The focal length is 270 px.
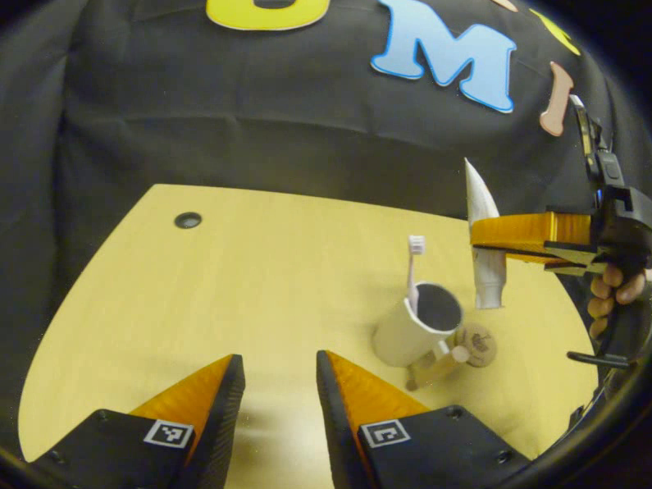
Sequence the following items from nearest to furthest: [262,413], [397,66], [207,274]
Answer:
[262,413] → [207,274] → [397,66]

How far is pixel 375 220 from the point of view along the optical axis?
25.41 inches

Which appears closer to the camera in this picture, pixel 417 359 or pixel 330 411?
pixel 330 411

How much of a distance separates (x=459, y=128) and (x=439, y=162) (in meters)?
0.128

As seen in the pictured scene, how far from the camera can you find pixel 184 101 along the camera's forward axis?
0.488 metres

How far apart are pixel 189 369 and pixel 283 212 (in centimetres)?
42.7

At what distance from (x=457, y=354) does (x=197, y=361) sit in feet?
1.013

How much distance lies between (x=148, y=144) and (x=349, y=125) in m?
0.531

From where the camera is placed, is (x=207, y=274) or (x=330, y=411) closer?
(x=330, y=411)

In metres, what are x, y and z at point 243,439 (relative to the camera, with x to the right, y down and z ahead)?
(-0.075, 0.242, 0.200)

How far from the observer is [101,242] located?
0.690 metres

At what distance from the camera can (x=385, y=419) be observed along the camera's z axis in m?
0.081

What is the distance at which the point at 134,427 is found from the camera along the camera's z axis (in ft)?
0.165

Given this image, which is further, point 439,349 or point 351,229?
point 351,229

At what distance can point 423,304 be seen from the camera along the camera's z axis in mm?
341

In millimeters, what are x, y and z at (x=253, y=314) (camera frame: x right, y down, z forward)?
(-100, 114, 350)

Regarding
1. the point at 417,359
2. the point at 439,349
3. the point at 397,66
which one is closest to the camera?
the point at 439,349

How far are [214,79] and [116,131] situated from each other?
0.334 meters

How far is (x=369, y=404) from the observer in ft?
0.306

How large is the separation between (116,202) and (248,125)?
1.676 feet

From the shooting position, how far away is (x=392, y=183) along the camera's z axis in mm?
670

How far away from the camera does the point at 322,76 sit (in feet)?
1.619

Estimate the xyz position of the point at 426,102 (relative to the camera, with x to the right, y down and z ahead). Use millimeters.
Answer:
(277, -403, 543)
